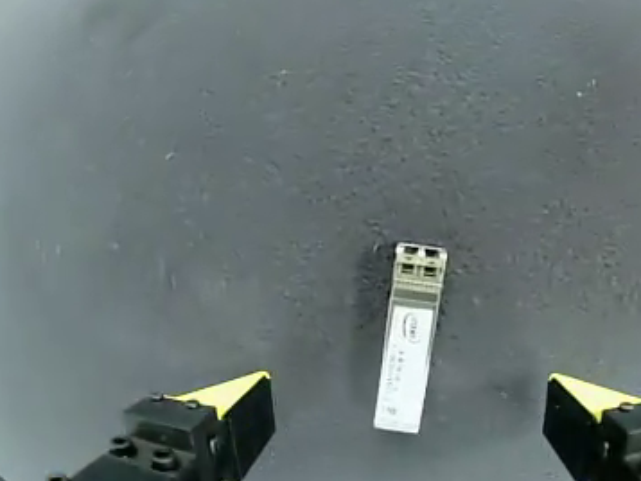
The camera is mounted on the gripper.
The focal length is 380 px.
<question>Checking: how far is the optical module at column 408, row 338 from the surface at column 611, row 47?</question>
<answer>12.7cm.</answer>
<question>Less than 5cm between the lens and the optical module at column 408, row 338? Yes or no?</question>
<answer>No.</answer>
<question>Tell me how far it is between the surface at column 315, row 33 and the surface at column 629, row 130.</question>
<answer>11.6cm.</answer>
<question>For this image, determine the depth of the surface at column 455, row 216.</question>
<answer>10.7cm.</answer>
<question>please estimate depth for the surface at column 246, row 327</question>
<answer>12.0cm.</answer>
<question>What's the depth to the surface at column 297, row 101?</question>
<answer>12.0cm.</answer>
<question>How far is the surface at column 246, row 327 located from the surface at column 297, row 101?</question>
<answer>7.5cm.</answer>
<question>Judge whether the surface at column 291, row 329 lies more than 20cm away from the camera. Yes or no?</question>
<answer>No.</answer>
